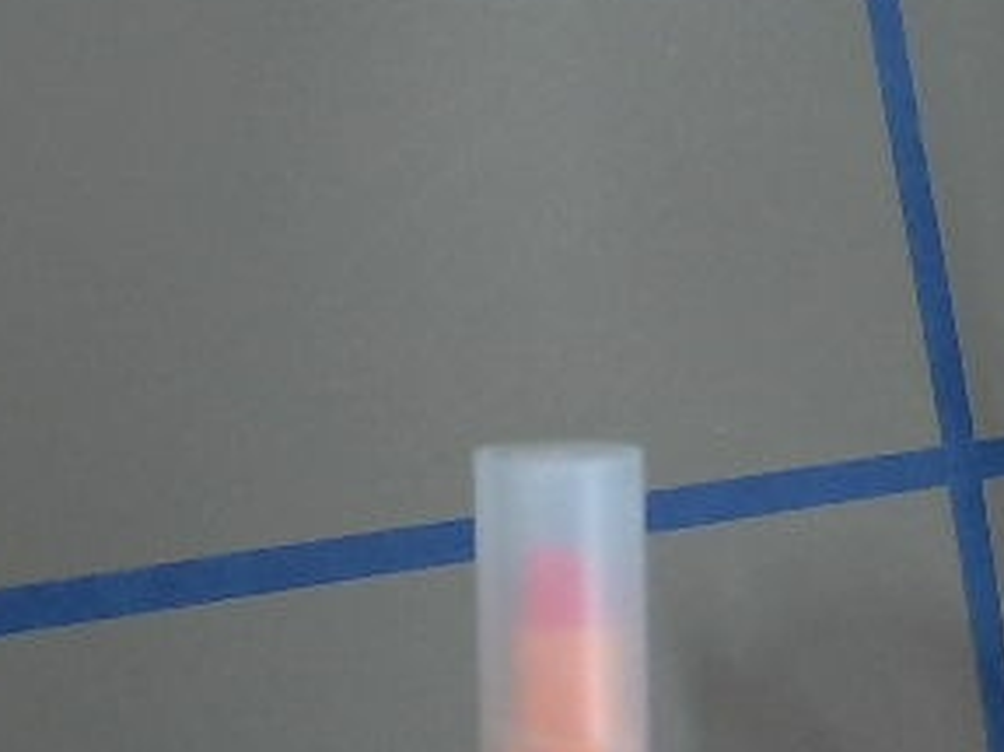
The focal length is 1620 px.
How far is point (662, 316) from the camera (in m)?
0.41
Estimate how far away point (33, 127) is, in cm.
37.2
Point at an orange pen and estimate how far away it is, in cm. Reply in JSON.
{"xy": [561, 508], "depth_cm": 14.9}
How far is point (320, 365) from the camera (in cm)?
38.2
